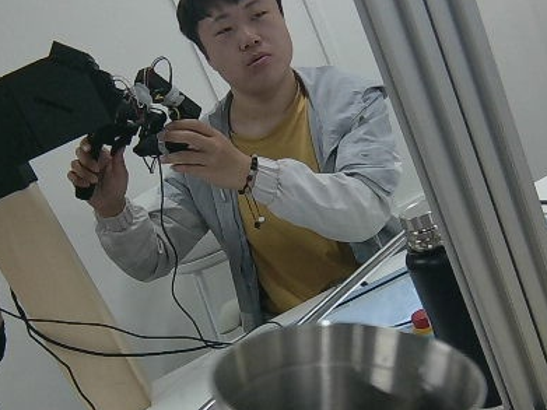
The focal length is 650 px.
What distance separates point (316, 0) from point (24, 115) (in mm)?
1598

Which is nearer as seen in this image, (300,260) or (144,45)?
(300,260)

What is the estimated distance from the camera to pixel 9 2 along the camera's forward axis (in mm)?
2119

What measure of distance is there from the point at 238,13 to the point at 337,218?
1.291 ft

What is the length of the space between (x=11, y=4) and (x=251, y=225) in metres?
1.310

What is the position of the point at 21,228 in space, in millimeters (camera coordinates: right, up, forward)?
(-368, -35, 956)

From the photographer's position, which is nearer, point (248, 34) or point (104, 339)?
point (104, 339)

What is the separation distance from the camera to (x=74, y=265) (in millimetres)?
1004

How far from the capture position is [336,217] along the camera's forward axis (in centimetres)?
108.7

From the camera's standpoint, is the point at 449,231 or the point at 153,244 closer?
the point at 449,231

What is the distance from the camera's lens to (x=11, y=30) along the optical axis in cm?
213.1

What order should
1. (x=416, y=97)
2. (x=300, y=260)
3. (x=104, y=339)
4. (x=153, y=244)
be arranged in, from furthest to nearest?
(x=300, y=260), (x=153, y=244), (x=104, y=339), (x=416, y=97)

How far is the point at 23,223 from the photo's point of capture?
3.137 ft

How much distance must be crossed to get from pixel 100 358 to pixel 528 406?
717 mm

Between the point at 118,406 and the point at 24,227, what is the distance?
313 mm

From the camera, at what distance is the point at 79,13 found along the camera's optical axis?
85.64 inches

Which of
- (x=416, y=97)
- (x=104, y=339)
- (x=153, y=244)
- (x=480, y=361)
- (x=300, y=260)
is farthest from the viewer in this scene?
(x=300, y=260)

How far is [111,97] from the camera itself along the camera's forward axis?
97.6cm

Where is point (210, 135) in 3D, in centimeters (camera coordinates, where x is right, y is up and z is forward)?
(-10.0, 11.0, 104.3)

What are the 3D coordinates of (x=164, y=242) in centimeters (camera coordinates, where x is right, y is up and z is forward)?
(-21.5, -7.5, 128.7)

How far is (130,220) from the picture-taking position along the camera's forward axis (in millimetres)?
1160

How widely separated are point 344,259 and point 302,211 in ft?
0.896

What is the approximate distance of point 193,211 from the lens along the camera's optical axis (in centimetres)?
135.2
